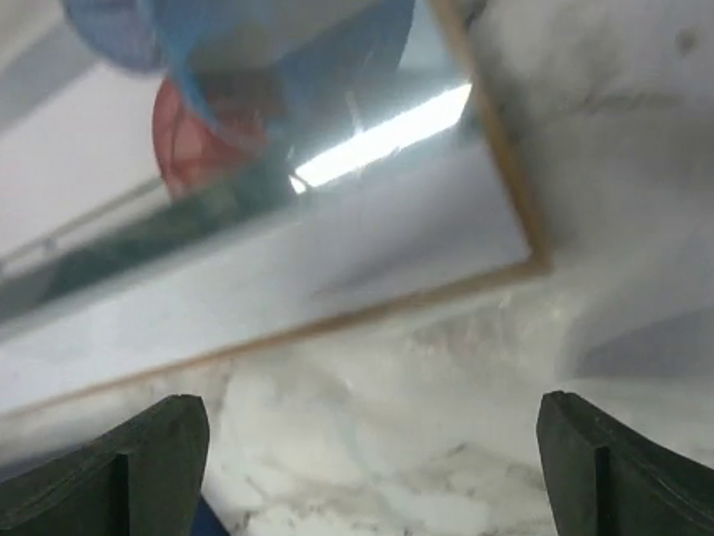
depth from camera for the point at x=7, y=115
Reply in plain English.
The camera sees the point at x=7, y=115 at a depth of 7.7 in.
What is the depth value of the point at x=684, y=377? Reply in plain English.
By my estimate, the point at x=684, y=377 is 5.6 in from the camera.
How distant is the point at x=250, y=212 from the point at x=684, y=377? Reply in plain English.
The real-world distance between the point at x=684, y=377 and the point at x=250, y=212 is approximately 4.4 in.
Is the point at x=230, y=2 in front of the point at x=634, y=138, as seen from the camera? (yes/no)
no
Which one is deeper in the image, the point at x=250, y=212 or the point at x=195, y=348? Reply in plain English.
Ranking the point at x=195, y=348 and the point at x=250, y=212 by depth, the farther comes out as the point at x=195, y=348.
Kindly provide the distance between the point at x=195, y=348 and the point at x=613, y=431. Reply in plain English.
The point at x=613, y=431 lies at a distance from the point at x=195, y=348 of about 5.1 in.
